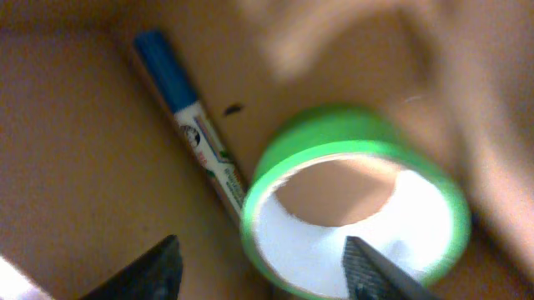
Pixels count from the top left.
[request] What lateral offset separates the green tape roll near (355, 200) from the gripper's fingertips (inches)?
[reply] right: 2.2 in
[request] What lateral offset separates the blue-capped marker near (188, 117) from the gripper's fingertips (inches)?
[reply] left: 1.6 in
[request] Please report the up or down distance, in the wrist camera image, between the gripper's pointing line and the blue-capped marker near (188, 117). (in inches)
[reply] up: 1.1 in
[request] Ignoring left-right and up-down, how far ahead of the fingers along the tool axis is the blue-capped marker near (188, 117) (inches)?
[reply] 2.5 in
[request] If the hand keeps moving straight where it points, how far until the fingertips are level with the green tape roll near (355, 200) (inches)?
[reply] 2.6 in
